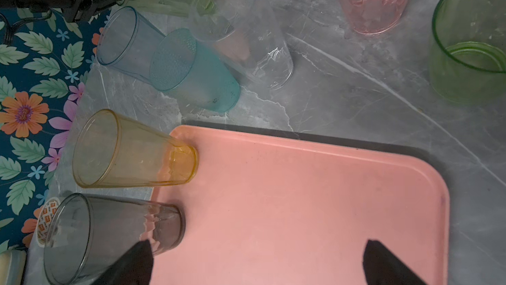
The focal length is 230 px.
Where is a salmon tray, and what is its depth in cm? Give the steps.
Position in the image: (303, 200)
Edges: (186, 229), (448, 245)
Span in the image = √((448 − 186)² + (245 − 229)²) = 262 px
Physical span ≈ 30.3 cm
Distance from the camera = focal length × physical span ÷ span in the image = 230 × 30.3 ÷ 262 = 26.6 cm
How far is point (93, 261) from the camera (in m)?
0.224
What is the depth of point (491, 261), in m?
0.193
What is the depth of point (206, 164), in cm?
35.2
